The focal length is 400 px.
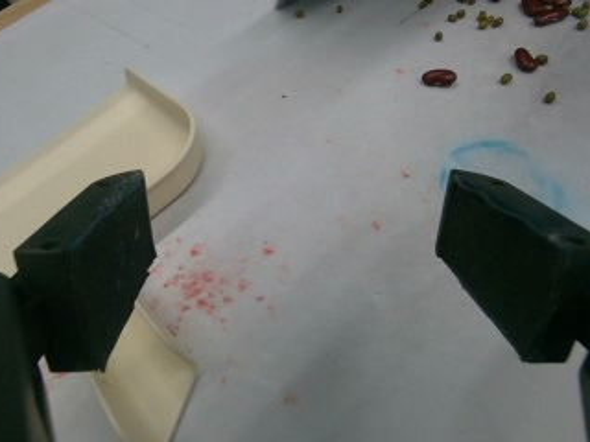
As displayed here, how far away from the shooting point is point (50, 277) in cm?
6.9

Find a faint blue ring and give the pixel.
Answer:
(498, 155)

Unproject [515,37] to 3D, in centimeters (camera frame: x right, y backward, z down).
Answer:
(11.8, -21.9, -9.8)

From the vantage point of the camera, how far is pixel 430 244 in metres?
0.160

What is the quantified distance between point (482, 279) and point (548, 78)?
0.514 feet

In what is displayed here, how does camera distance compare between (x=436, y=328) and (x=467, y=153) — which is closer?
(x=436, y=328)

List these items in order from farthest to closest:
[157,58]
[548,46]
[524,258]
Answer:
[157,58] > [548,46] > [524,258]

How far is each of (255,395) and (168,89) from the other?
18.9 cm

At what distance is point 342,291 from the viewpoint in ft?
0.507

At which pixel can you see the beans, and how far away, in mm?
(439, 78), 206 mm

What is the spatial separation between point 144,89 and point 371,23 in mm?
143

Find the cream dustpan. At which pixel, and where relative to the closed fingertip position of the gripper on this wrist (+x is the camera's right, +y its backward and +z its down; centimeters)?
[106, 155], offset (-10.4, -10.8, -3.2)

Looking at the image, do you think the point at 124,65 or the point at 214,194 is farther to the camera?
the point at 124,65

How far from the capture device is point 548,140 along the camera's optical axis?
0.178 meters

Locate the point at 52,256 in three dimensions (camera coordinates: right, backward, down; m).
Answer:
(-0.043, -0.068, 0.006)

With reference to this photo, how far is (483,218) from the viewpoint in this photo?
9.0 centimetres

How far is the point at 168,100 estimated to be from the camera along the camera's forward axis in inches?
8.14

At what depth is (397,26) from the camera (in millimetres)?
241

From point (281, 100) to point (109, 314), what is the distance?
0.167 meters

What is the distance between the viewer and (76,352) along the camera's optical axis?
2.93 inches
